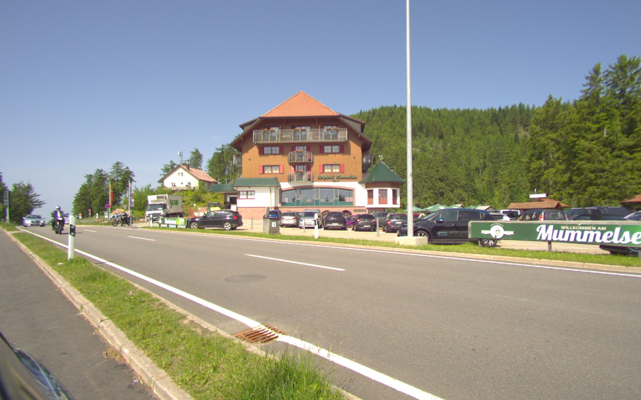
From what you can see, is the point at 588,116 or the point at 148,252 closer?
the point at 148,252

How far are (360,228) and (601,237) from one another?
1913 cm

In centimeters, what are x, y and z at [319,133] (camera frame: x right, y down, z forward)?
(-16, -977, 5300)

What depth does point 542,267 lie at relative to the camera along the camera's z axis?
813 cm

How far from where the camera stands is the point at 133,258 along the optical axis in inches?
414

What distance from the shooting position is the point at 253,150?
53445 millimetres

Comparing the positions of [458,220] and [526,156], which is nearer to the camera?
[458,220]

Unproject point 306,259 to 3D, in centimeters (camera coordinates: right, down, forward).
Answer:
(-41, 166, 1001)

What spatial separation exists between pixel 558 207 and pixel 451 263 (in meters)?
44.8

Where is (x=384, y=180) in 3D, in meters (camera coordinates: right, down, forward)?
(9.13, -2.73, 50.24)

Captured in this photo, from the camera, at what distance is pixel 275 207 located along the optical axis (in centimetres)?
5250

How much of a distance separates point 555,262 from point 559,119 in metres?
53.5

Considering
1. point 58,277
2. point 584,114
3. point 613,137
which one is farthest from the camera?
point 584,114

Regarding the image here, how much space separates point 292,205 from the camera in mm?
52924

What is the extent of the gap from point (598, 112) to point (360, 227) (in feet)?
131

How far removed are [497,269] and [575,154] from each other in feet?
166

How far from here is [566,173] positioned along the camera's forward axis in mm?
50522

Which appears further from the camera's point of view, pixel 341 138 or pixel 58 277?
pixel 341 138

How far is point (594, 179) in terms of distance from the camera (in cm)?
4156

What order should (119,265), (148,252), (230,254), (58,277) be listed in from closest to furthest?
(58,277), (119,265), (230,254), (148,252)

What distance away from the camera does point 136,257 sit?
1082cm

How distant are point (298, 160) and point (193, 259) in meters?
42.1

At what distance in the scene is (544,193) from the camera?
50424mm
